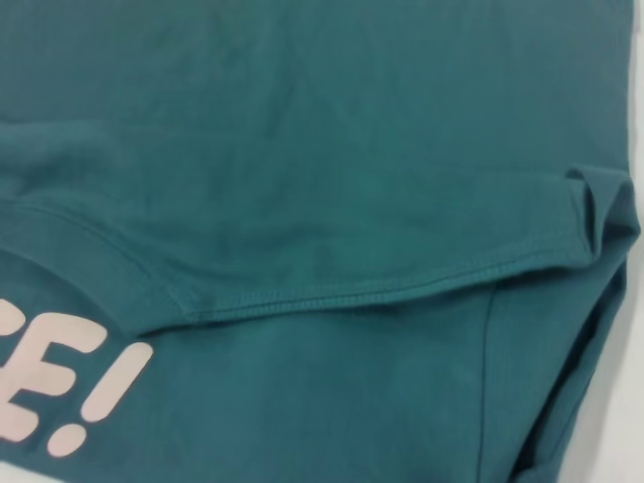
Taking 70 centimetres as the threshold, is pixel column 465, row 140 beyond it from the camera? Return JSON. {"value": false}
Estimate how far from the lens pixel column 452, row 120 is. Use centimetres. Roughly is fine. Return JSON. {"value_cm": 30}
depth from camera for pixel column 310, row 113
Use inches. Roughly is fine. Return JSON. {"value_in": 12}
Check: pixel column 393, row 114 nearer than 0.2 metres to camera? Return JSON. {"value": false}
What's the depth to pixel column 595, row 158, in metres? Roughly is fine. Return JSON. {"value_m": 0.28}
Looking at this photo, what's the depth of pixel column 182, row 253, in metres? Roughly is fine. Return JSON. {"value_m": 0.27}
